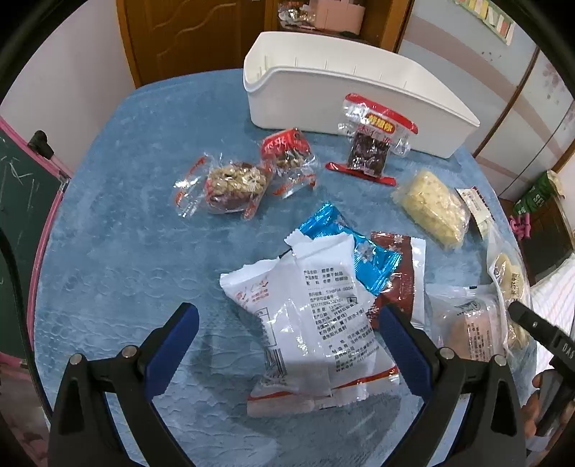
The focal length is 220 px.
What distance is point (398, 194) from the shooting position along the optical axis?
0.655 ft

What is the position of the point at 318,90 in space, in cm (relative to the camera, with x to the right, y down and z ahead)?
(3.3, -15.4, 18.2)

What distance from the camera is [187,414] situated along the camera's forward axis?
0.364ft

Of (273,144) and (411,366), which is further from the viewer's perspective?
(273,144)

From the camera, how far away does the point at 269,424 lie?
11.4cm

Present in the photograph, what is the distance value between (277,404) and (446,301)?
15.6cm

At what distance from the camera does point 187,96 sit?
274 millimetres

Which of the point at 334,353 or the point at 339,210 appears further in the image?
the point at 339,210

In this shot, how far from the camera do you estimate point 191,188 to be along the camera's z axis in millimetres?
174

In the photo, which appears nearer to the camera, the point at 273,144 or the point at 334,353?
the point at 334,353

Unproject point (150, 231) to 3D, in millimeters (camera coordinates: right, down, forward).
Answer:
(-120, -11, 170)

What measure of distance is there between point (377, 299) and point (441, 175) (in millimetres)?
215

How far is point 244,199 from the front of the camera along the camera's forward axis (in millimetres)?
164

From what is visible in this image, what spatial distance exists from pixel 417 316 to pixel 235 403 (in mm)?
146

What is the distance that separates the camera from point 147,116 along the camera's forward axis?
0.820ft

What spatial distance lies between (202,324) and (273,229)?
3.65 inches

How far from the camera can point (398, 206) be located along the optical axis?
0.654 feet
